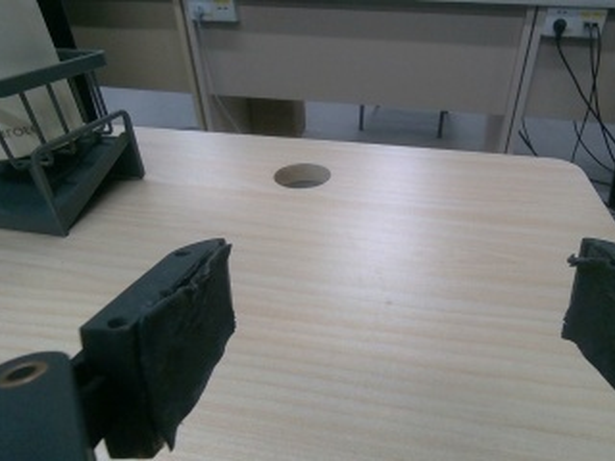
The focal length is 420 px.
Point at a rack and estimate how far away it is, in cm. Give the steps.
Location: (25, 193)
Endpoints: (49, 66), (49, 233)
Apparent size = 233 - 66 = 167 px
Physical size ≈ 11.0 cm
Distance = focal length · physical size / apparent size = 420 · 11.0 / 167 = 27.7 cm
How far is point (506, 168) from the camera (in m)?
0.390
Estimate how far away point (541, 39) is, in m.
1.352
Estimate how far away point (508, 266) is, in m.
0.267
